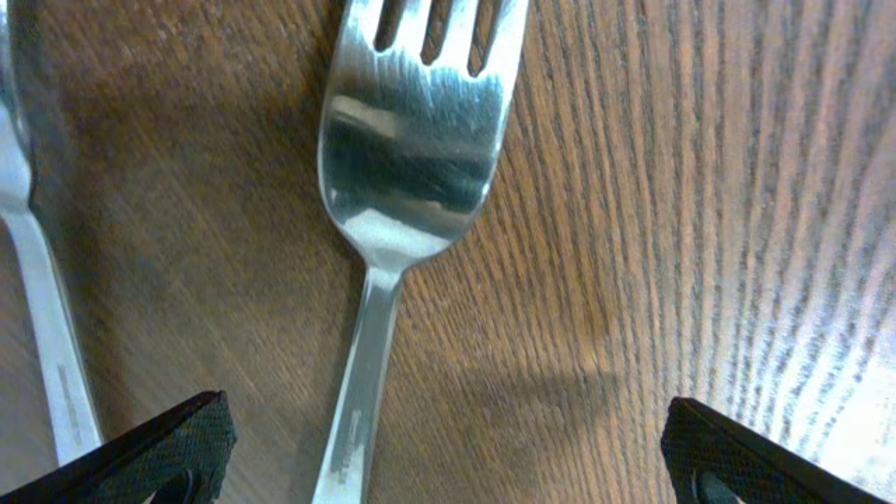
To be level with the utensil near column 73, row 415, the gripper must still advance 2 centimetres.
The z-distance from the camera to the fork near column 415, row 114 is 7 centimetres.
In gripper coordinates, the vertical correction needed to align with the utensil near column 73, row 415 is 2 centimetres down.
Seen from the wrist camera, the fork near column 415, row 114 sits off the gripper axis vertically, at 6 centimetres up.
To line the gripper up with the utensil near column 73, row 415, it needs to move 10 centimetres left.
